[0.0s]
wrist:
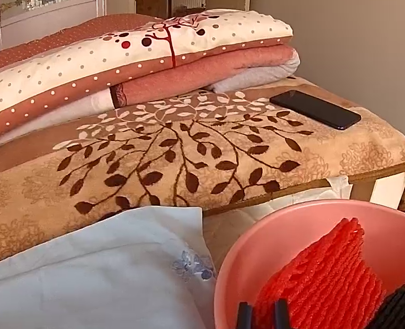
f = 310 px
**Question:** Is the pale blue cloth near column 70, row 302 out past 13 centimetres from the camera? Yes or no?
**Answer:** yes

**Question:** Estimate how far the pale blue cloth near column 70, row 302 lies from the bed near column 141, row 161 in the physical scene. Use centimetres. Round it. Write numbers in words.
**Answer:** twenty centimetres

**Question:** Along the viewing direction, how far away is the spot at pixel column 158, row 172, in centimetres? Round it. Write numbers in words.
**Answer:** thirty-seven centimetres

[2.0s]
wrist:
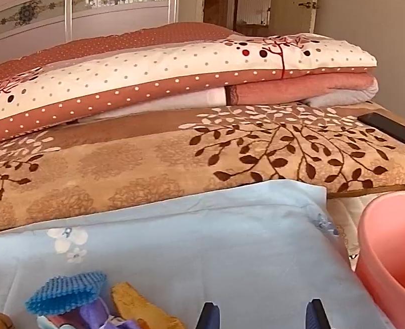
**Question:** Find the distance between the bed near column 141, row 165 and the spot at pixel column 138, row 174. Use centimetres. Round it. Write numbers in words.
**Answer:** two centimetres

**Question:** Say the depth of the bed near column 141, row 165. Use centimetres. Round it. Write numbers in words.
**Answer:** forty-four centimetres

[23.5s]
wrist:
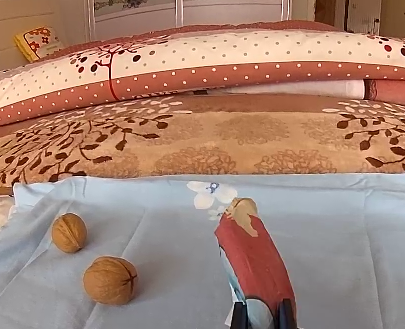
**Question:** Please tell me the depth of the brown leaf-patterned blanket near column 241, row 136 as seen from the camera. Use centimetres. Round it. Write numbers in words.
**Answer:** forty-one centimetres

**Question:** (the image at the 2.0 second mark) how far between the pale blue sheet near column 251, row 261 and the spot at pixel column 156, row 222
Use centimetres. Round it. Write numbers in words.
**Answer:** eleven centimetres

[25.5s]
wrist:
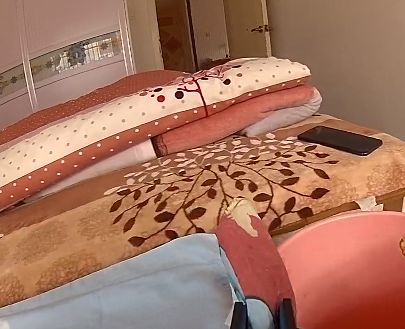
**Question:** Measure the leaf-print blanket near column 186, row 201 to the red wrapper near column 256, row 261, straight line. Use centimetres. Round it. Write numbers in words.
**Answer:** thirty-one centimetres

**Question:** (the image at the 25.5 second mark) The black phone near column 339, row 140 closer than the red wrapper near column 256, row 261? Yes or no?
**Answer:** no

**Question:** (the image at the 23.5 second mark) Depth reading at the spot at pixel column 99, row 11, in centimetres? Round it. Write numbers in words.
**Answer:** two hundred fifty-one centimetres

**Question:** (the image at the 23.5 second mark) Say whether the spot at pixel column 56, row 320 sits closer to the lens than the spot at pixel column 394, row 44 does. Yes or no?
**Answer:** yes

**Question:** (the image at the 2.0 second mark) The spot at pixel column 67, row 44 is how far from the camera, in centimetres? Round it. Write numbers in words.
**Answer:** one hundred fifty-one centimetres

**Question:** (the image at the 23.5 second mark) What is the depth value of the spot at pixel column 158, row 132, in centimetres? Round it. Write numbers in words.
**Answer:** forty-six centimetres

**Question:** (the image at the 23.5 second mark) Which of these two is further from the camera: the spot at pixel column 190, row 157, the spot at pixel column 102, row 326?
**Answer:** the spot at pixel column 190, row 157

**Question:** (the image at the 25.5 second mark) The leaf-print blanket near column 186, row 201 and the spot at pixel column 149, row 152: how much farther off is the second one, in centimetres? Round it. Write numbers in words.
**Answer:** eighteen centimetres

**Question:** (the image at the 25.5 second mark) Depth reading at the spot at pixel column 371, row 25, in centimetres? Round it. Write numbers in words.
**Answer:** one hundred thirty-six centimetres

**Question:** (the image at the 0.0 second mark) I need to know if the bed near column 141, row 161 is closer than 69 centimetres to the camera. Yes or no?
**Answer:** yes

